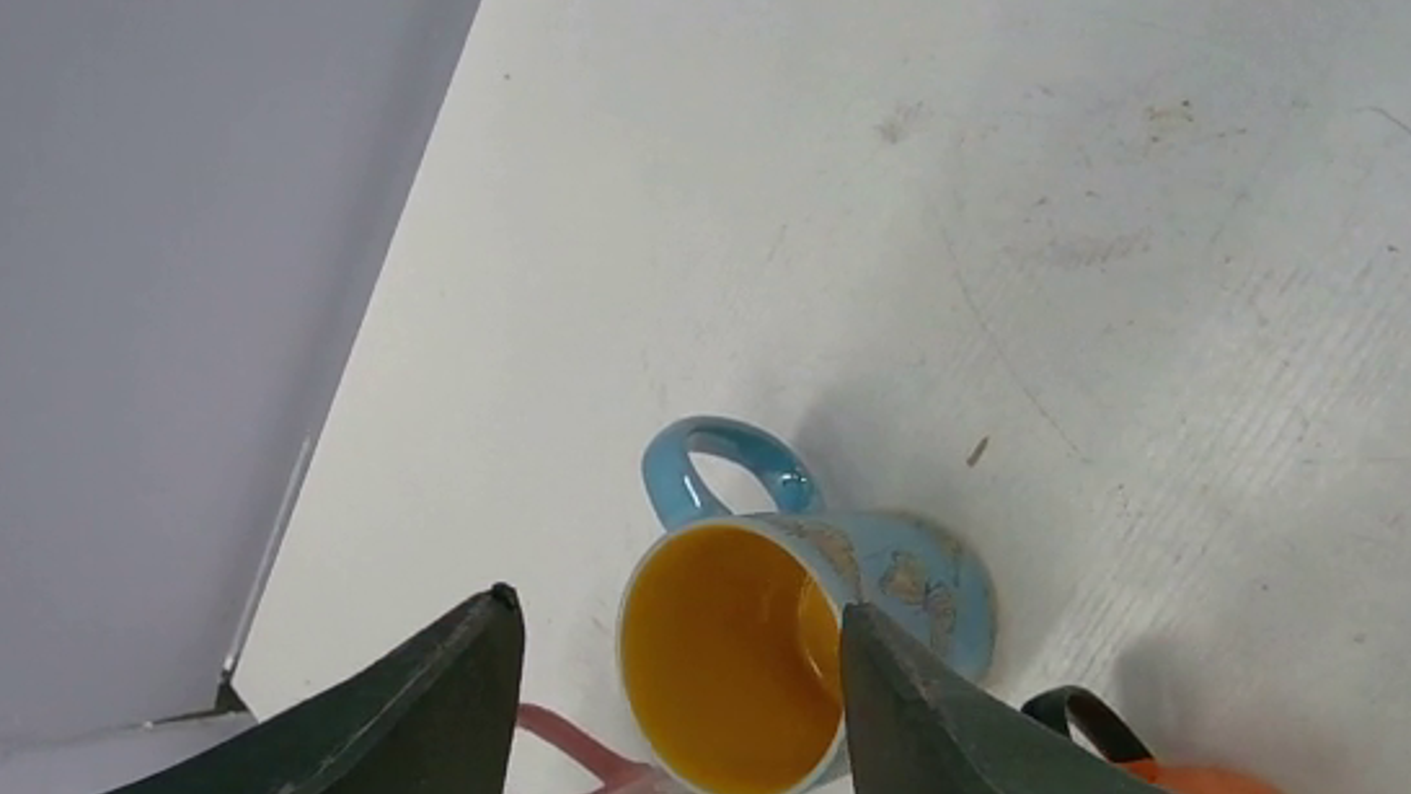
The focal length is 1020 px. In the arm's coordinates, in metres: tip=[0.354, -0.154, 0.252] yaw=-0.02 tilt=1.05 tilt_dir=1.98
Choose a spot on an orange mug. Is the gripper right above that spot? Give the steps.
Orange mug: at (1112, 728)
Going straight down, the gripper lands at: (1117, 572)
Error right in the image ≈ 0.008 m
Error up in the image ≈ -0.046 m
Image right, in the arm's axes = (cos(yaw), sin(yaw)) = (cos(-0.02), sin(-0.02)) = (1.000, -0.020)
Image up, in the arm's axes = (-sin(yaw), cos(yaw)) = (0.020, 1.000)
Move = error right · image right + error up · image up = 0.008 · (1.000, -0.020) + (-0.046) · (0.020, 1.000) = (0.007, -0.046) m
Target = tip + move = (0.354, -0.154) + (0.007, -0.046) = (0.361, -0.200) m
Distance to move = √(0.007² + (-0.046)²) = 0.047 m
Lined up (within 0.02 m)? 0.047 ≥ 0.02, so no
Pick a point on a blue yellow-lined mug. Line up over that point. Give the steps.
Blue yellow-lined mug: at (727, 629)
Going straight down, the gripper lands at: (1117, 572)
Error right in the image ≈ -0.114 m
Error up in the image ≈ -0.021 m
Image right, in the arm's axes = (cos(yaw), sin(yaw)) = (cos(-0.02), sin(-0.02)) = (1.000, -0.020)
Image up, in the arm's axes = (-sin(yaw), cos(yaw)) = (0.020, 1.000)
Move = error right · image right + error up · image up = -0.114 · (1.000, -0.020) + (-0.021) · (0.020, 1.000) = (-0.114, -0.019) m
Target = tip + move = (0.354, -0.154) + (-0.114, -0.019) = (0.240, -0.173) m
Distance to move = √((-0.114)² + (-0.019)²) = 0.116 m
Lined up before moving (within 0.02 m)? 0.116 ≥ 0.02, so no
